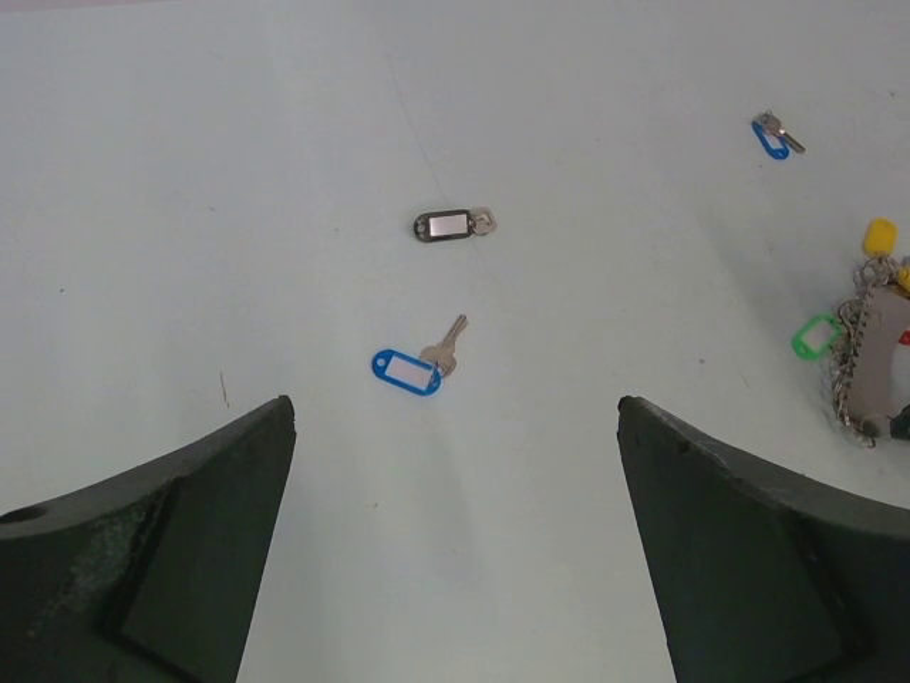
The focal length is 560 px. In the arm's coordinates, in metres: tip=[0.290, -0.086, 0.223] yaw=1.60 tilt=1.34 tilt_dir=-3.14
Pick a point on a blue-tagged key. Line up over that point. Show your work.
Blue-tagged key: at (395, 369)
Going straight down, the gripper lands at: (420, 527)
Offset right in the picture: about -0.020 m
Offset up in the picture: about 0.101 m
Picture right, in the arm's axes = (cos(yaw), sin(yaw)) = (cos(1.60), sin(1.60)) = (-0.029, 1.000)
Picture up, in the arm's axes = (-sin(yaw), cos(yaw)) = (-1.000, -0.029)
Move = offset right * picture right + offset up * picture up = -0.020 * (-0.029, 1.000) + 0.101 * (-1.000, -0.029) = (-0.100, -0.023) m
Goal = tip + move = (0.290, -0.086) + (-0.100, -0.023) = (0.190, -0.109) m
Distance to move = sqrt((-0.100)^2 + (-0.023)^2) = 0.103 m
Lined up before moving (within 0.02 m)? 0.103 >= 0.02, so no
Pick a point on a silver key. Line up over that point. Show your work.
Silver key: at (441, 355)
Going straight down, the gripper lands at: (420, 527)
Offset right in the picture: about 0.010 m
Offset up in the picture: about 0.114 m
Picture right, in the arm's axes = (cos(yaw), sin(yaw)) = (cos(1.60), sin(1.60)) = (-0.029, 1.000)
Picture up, in the arm's axes = (-sin(yaw), cos(yaw)) = (-1.000, -0.029)
Move = offset right * picture right + offset up * picture up = 0.010 * (-0.029, 1.000) + 0.114 * (-1.000, -0.029) = (-0.114, 0.007) m
Goal = tip + move = (0.290, -0.086) + (-0.114, 0.007) = (0.176, -0.079) m
Distance to move = sqrt((-0.114)^2 + 0.007^2) = 0.114 m
Lined up before moving (within 0.02 m)? 0.114 >= 0.02, so no
